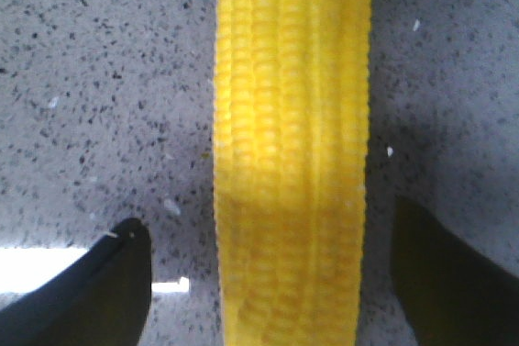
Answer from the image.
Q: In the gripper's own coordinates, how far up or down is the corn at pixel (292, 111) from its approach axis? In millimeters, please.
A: Go 29 mm up.
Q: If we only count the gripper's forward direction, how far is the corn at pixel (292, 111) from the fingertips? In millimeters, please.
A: It's 25 mm.
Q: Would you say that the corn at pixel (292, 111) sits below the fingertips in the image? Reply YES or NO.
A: NO.
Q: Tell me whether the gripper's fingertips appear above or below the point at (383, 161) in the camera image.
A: In the camera image, the gripper's fingertips are below the point at (383, 161).
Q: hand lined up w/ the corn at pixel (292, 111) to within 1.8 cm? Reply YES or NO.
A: NO
